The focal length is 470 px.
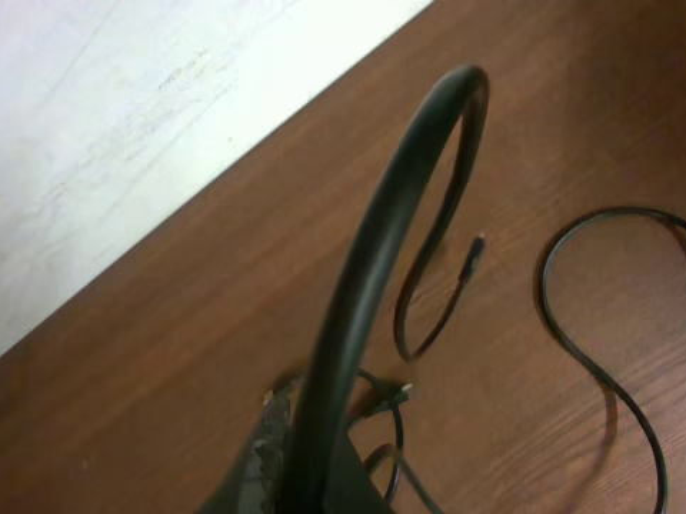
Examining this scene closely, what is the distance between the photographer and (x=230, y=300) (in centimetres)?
47.2

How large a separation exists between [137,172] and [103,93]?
99 mm

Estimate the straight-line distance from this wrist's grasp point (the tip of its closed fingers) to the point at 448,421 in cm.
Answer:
34.0

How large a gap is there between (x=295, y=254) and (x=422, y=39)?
0.860 ft

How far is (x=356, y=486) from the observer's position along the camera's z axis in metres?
0.062

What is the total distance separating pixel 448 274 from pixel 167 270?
0.967 feet

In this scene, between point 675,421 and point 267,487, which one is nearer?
point 267,487

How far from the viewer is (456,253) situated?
433 mm

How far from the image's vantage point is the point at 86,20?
0.289 metres

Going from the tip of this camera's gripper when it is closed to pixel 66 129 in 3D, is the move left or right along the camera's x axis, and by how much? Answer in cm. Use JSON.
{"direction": "left", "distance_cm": 20.6}

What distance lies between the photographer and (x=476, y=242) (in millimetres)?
432

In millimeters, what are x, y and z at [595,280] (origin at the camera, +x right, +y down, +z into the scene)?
(210, 20, 403)

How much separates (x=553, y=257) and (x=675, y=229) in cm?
9.5

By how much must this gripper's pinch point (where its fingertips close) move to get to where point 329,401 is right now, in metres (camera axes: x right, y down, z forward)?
(0.006, -0.013, -0.028)

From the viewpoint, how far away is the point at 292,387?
1.435 feet

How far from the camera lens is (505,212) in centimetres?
43.2

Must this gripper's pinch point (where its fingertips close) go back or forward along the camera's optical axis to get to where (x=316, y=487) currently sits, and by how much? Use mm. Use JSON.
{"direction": "back", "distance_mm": 32}

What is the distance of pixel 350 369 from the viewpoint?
0.222 feet

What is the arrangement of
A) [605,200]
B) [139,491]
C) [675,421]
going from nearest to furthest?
1. [675,421]
2. [605,200]
3. [139,491]

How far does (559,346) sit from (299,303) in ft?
0.760

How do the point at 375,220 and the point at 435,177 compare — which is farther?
the point at 435,177

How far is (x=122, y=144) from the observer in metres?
0.389

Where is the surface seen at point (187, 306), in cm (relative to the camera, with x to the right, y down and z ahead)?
(-16.5, 5.2, 48.2)

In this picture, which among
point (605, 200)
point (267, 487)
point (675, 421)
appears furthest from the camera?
point (605, 200)

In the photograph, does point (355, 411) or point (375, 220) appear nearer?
point (375, 220)

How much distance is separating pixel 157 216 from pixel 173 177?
0.060 metres

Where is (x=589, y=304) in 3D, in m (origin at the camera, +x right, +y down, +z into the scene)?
(0.204, 0.040, 0.399)
